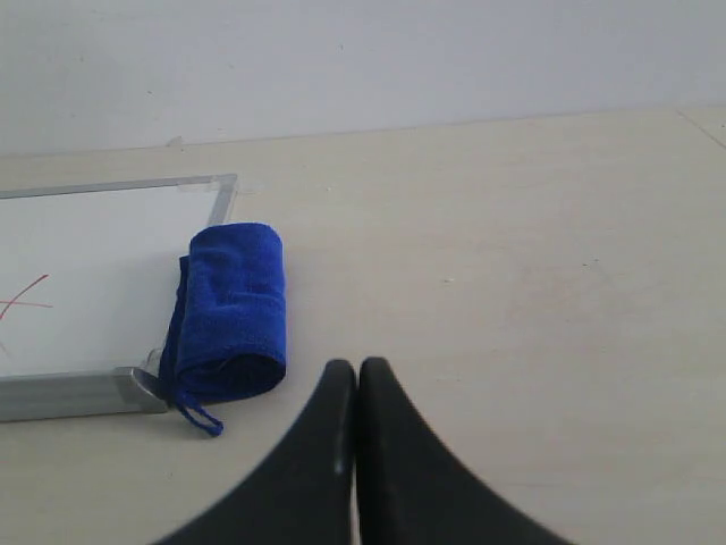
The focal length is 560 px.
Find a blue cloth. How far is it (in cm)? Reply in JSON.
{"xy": [222, 354], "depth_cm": 34.3}
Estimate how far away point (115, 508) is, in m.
0.30
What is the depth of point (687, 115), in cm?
64.3
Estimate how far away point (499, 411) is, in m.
0.33
